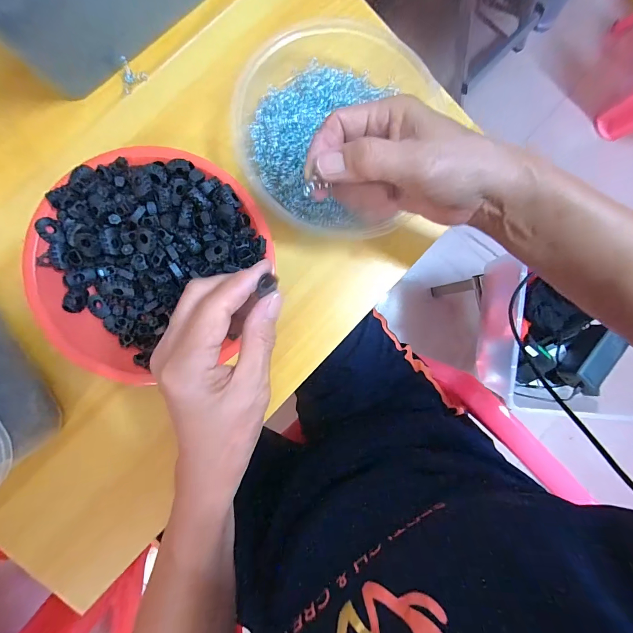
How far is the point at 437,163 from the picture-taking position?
190mm

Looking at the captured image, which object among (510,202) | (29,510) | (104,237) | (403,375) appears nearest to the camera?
(510,202)

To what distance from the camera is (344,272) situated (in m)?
0.33

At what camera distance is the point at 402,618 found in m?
0.19

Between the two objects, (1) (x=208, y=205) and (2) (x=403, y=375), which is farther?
(2) (x=403, y=375)

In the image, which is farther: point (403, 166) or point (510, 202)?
point (510, 202)

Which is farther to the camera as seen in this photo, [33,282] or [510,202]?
[33,282]

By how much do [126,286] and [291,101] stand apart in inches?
8.57

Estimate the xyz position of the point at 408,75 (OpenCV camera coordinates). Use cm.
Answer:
(9.1, -23.9, 32.6)

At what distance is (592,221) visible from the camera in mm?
222

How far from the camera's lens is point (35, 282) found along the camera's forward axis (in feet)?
0.88

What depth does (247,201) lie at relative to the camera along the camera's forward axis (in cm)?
28.9

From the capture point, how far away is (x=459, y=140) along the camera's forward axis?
19.3 cm

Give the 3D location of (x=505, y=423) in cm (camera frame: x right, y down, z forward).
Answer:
(22.7, 12.8, 39.4)

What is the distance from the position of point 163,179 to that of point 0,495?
1.005ft

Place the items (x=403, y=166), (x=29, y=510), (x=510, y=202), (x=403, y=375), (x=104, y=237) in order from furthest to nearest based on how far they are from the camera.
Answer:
(x=403, y=375), (x=29, y=510), (x=104, y=237), (x=510, y=202), (x=403, y=166)

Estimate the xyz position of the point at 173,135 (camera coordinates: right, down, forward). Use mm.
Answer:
(-133, -168, 306)

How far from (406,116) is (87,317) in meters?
0.29

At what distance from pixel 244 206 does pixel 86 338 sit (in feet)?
0.57

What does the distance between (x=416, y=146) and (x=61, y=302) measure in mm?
295

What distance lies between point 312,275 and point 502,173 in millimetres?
176

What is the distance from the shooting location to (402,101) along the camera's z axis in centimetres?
20.2

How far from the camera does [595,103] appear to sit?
0.95 meters
